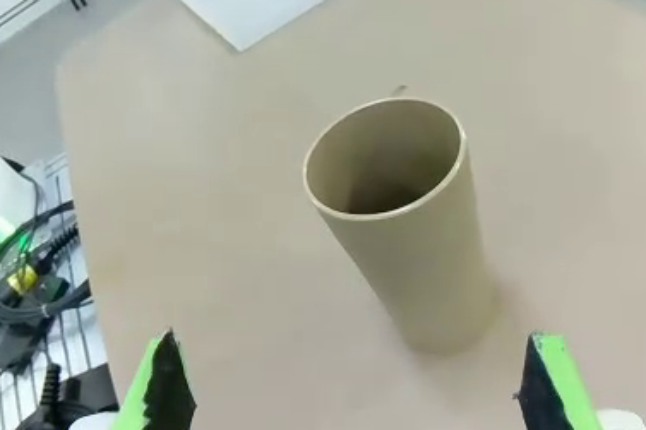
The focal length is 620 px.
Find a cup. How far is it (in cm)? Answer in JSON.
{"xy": [396, 216], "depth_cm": 28.6}
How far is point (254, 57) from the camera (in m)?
0.738
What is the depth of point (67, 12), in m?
3.566
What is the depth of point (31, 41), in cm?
342.7
